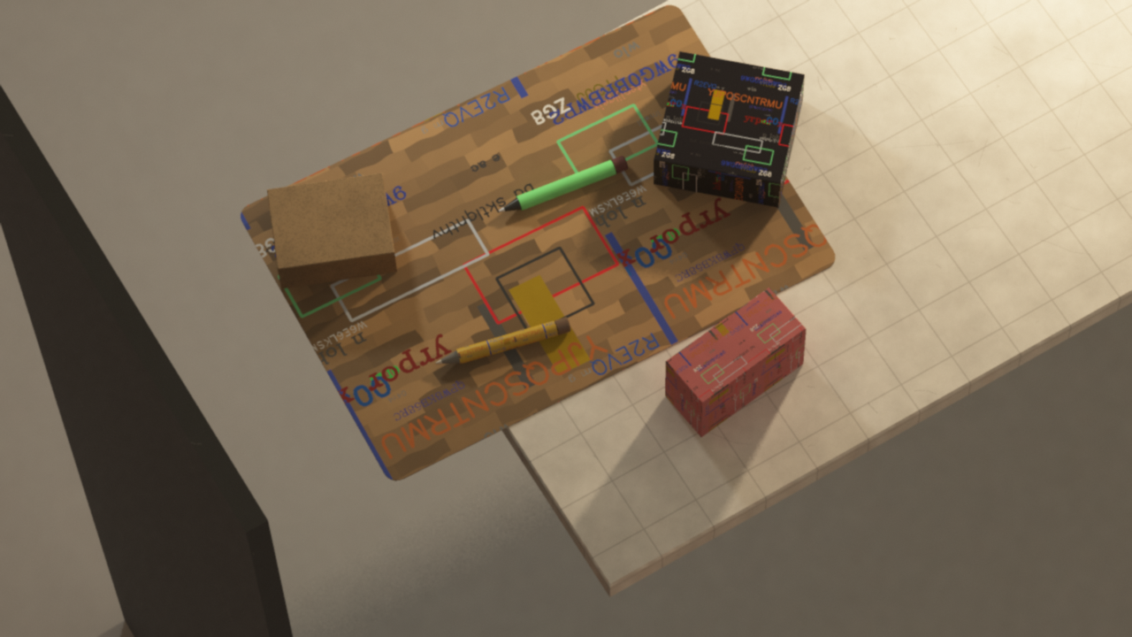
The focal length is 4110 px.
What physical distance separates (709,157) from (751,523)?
831 millimetres

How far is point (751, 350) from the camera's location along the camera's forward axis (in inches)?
150.78

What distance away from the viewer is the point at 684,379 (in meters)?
3.818

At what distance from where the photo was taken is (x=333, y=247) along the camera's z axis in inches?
154.42

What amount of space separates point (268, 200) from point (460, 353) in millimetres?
240

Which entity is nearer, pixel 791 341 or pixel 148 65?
pixel 791 341

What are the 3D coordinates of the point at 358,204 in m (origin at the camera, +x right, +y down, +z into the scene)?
(-0.199, -0.109, 3.941)

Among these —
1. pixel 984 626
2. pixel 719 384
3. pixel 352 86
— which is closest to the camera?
pixel 719 384

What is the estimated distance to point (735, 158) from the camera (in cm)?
394.5

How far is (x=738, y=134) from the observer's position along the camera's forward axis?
395.7 cm

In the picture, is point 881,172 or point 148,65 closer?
point 881,172

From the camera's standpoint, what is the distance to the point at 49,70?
16.229 feet

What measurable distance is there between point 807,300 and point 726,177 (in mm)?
142

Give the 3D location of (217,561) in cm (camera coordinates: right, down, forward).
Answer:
(-29.8, 20.7, 350.9)

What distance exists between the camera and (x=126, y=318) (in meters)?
3.310

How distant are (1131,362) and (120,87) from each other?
4.089 feet

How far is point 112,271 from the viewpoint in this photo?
3.329 metres
